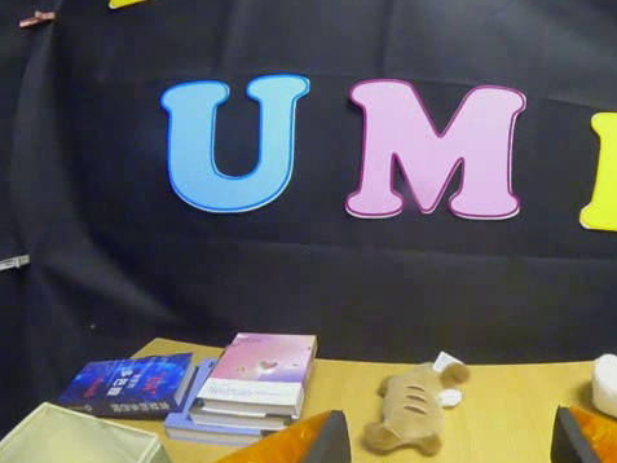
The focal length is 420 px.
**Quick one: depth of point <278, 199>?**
roughly 93.3 cm

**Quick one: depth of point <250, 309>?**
roughly 101.0 cm

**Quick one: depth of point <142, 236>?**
roughly 106.1 cm

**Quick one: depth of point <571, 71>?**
roughly 72.0 cm

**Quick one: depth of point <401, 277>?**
roughly 89.2 cm

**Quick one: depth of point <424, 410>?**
roughly 57.8 cm

